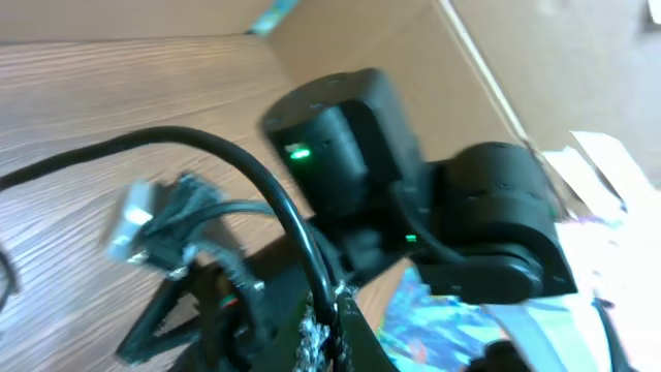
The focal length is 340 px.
Q1. Is distance camera to the spot at pixel (118,173) smaller than 10 inches? Return JSON.
A1. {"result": false}

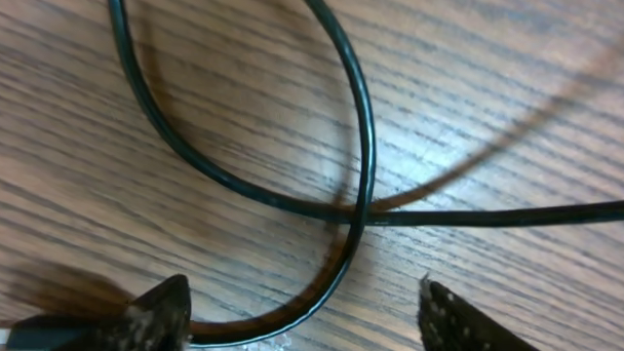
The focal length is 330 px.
Q2. Is distance camera to the spot at pixel (569,248) smaller than 3.4 inches? Return JSON.
A2. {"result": false}

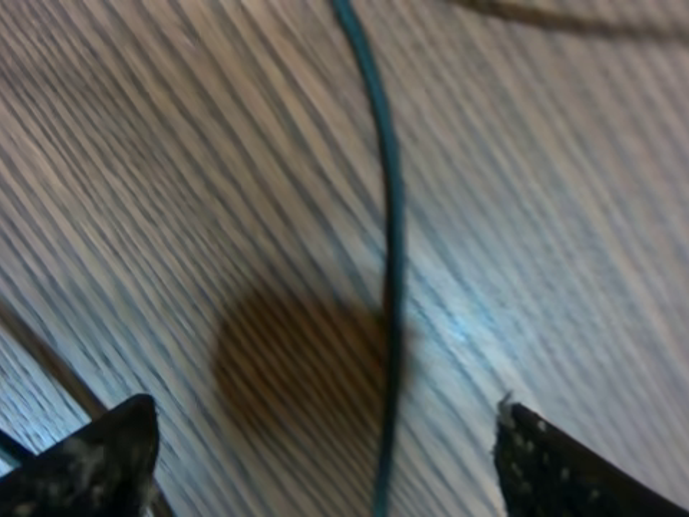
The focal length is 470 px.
Q3. Is distance camera to the spot at pixel (415,164) smaller than 4 inches? Return JSON.
A3. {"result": false}

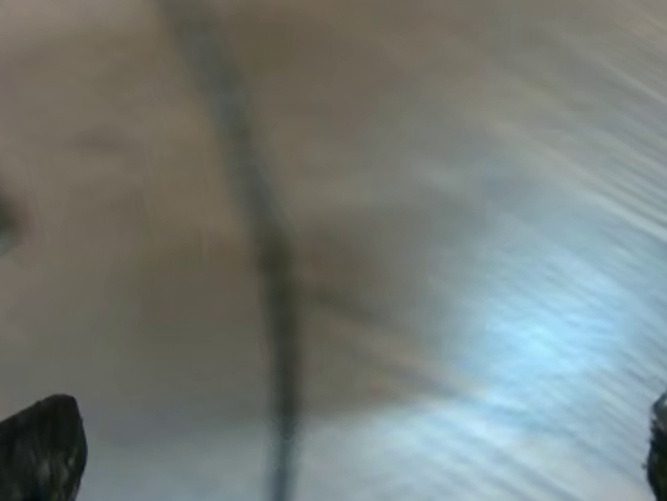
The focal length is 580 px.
Q4. Is distance camera to the spot at pixel (354,354) smaller than 10 inches? Return JSON.
A4. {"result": true}

